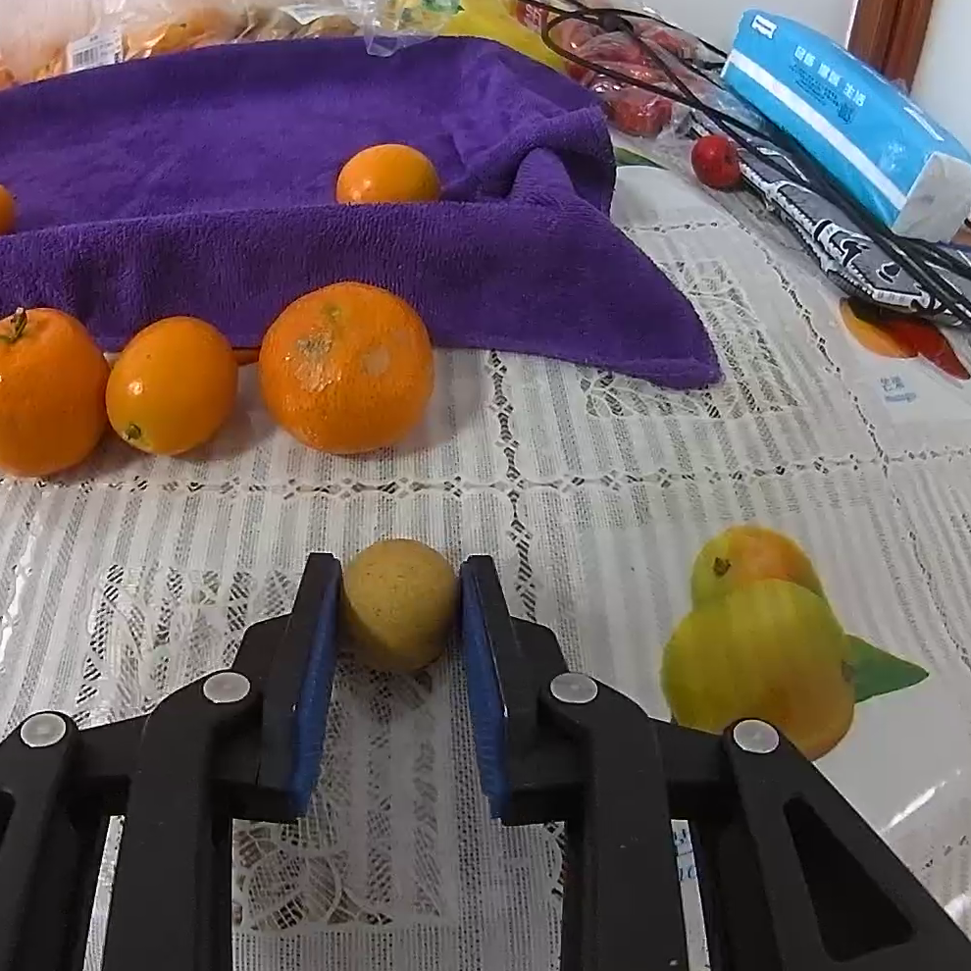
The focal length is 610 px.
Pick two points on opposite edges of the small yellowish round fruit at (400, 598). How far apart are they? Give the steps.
Real span: about 2.6 cm
Edges: (400, 537), (400, 673)
Apparent span = 673 - 537 = 136 px
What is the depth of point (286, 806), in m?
0.06
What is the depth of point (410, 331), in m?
0.14
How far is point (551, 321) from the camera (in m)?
0.17
